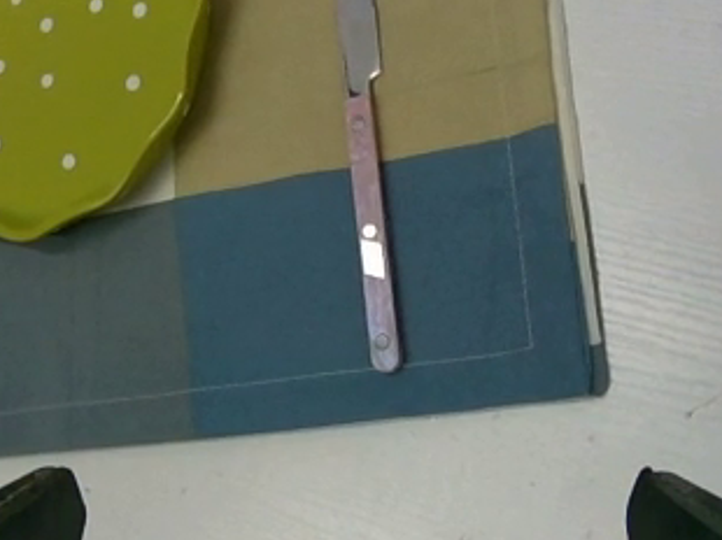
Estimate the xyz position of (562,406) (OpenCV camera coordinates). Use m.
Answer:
(0.076, 0.051, 0.342)

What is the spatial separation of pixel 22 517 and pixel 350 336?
0.260 m

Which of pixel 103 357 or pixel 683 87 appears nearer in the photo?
pixel 683 87

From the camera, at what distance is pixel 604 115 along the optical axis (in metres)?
0.353

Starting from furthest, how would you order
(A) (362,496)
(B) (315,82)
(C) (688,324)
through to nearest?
1. (B) (315,82)
2. (A) (362,496)
3. (C) (688,324)

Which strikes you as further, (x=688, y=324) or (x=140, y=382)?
(x=140, y=382)

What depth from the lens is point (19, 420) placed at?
1.426ft

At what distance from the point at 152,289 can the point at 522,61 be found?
0.188m

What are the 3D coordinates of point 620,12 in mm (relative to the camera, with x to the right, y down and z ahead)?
(98, -96, 357)

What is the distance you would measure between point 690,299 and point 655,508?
215 millimetres

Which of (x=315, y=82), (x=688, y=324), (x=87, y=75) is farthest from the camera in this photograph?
(x=87, y=75)

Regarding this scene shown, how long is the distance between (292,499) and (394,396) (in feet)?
0.206

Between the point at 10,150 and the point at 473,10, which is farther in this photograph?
the point at 10,150

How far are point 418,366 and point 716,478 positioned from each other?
0.385ft

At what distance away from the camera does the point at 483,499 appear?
348 mm

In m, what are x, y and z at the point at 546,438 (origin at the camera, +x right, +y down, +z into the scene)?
(0.070, 0.064, 0.342)

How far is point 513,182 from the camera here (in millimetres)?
359

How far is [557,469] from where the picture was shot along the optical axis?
13.34 inches

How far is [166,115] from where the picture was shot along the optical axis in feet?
1.323

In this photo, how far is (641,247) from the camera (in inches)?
13.39

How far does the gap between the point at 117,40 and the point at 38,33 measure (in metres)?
0.049

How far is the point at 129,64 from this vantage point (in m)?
0.432

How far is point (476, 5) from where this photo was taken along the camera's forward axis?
37.6 centimetres
